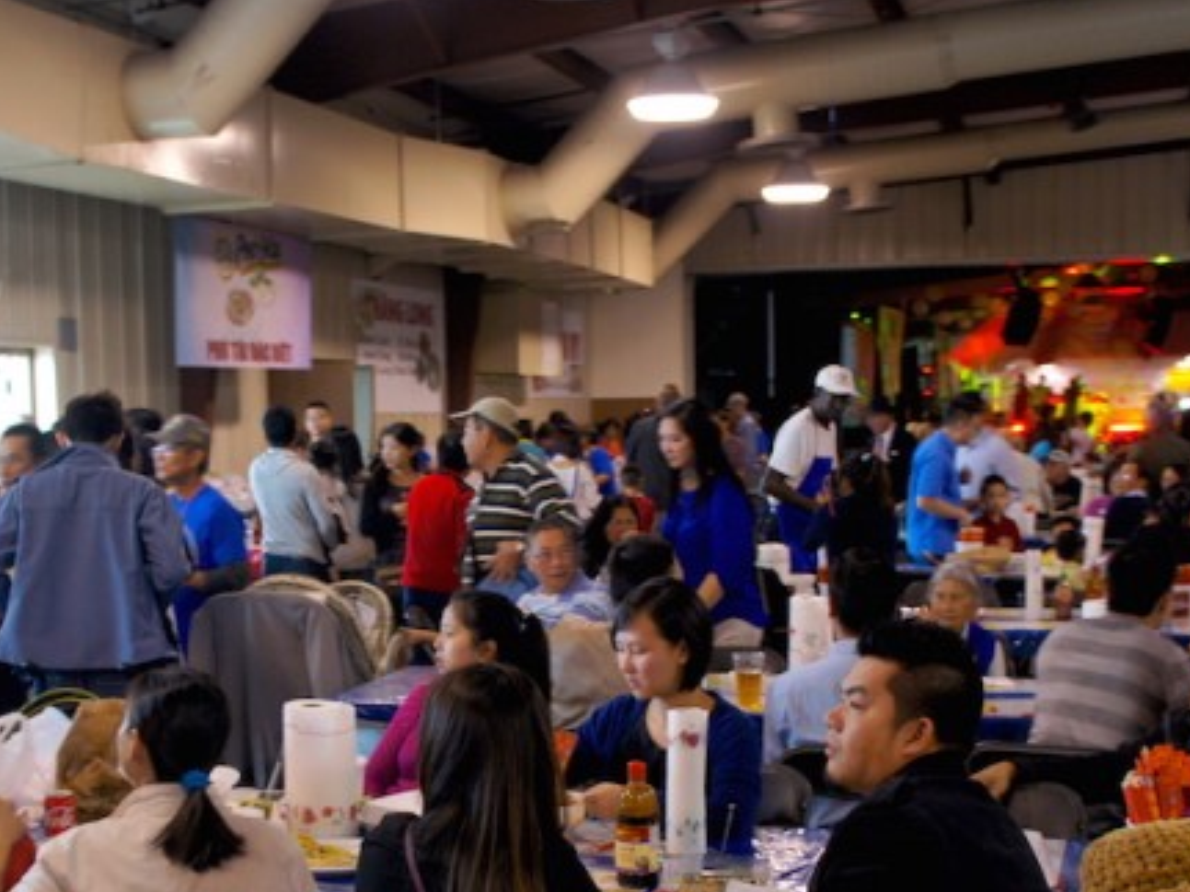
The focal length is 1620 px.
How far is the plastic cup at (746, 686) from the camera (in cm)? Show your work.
Edge pixels: (749, 650), (749, 713)
True size ~ 17.7 cm
Size in the image = 713 - 650 = 63 px
Distance from the camera = focal length * true size / size in the image = 1620 * 17.7 / 63 = 455.1 cm
